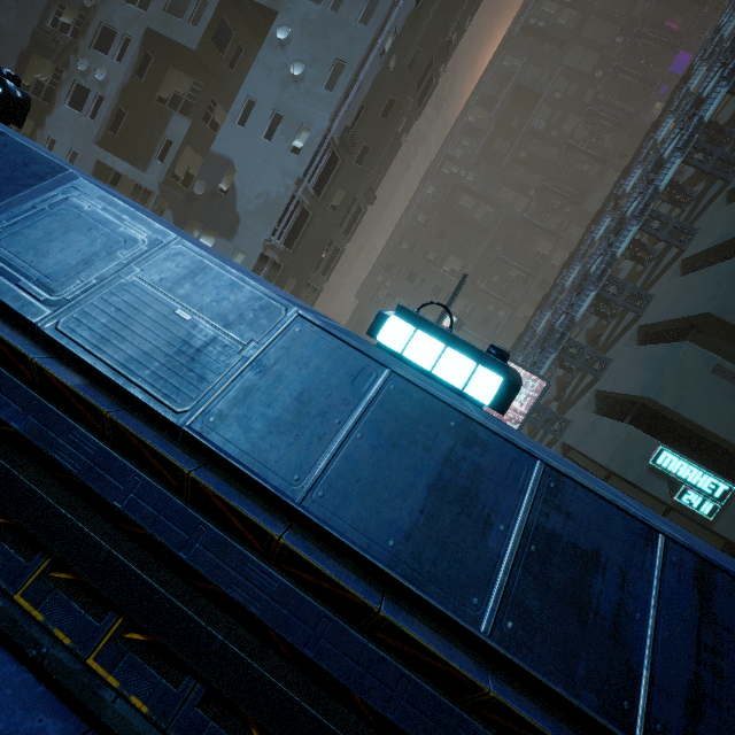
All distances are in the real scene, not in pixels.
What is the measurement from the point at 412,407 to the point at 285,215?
56.5 ft

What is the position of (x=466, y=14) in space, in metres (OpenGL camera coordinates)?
(6.00, 21.32, -22.19)

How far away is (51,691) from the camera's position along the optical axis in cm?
178

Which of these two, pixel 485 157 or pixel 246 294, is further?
pixel 485 157

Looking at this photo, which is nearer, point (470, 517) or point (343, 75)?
point (470, 517)

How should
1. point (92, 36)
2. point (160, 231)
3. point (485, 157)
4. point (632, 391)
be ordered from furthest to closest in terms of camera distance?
point (485, 157) > point (92, 36) > point (632, 391) > point (160, 231)

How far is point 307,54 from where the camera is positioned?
15961 mm

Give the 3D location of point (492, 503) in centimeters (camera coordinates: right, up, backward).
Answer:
(61, -67, -180)

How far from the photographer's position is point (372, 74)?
1688 cm

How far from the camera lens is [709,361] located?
1096 centimetres

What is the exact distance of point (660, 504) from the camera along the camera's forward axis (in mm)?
11539

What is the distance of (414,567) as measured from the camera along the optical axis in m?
1.60

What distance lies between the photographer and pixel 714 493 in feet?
35.6

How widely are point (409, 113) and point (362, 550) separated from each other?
26.7m

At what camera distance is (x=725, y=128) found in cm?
1662

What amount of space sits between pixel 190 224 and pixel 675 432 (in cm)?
2122

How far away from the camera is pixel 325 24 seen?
622 inches

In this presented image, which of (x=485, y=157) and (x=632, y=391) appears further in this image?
(x=485, y=157)

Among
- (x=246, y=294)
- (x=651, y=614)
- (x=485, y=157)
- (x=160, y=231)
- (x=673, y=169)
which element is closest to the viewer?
(x=651, y=614)

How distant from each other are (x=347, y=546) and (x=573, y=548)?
108 cm

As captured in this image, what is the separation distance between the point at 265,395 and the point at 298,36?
2047cm

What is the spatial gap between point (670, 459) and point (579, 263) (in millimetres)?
13412

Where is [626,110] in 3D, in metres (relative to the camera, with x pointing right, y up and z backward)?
(24.55, 24.34, -34.84)
